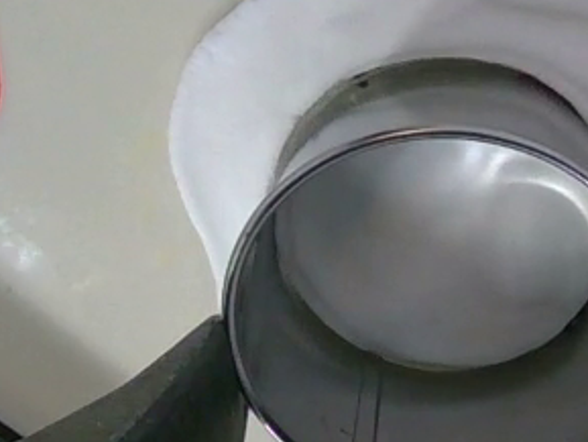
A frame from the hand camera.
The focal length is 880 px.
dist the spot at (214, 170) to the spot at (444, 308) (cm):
4.8
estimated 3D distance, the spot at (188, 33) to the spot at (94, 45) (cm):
1.7
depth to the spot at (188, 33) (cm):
15.2
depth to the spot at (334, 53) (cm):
14.4
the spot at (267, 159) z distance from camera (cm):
15.6
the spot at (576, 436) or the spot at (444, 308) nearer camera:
spot at (576, 436)
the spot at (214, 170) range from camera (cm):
16.1
